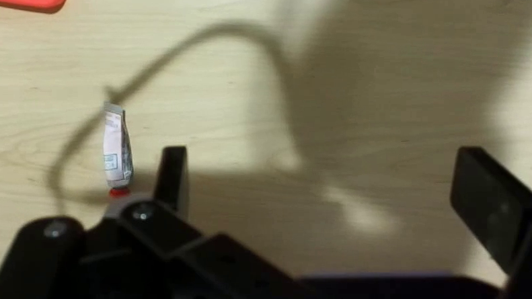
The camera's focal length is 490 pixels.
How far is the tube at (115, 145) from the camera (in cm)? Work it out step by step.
Actual span ≈ 7.7 cm
Edge pixels: (111, 103), (121, 195)
Span in pixels = √((121 - 111)² + (195 - 103)²) = 93 px
Distance from the camera = focal length × actual span / span in pixels = 490 × 7.7 / 93 = 40.6 cm
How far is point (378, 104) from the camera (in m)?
0.393
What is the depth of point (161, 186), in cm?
13.0
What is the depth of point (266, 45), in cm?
38.8
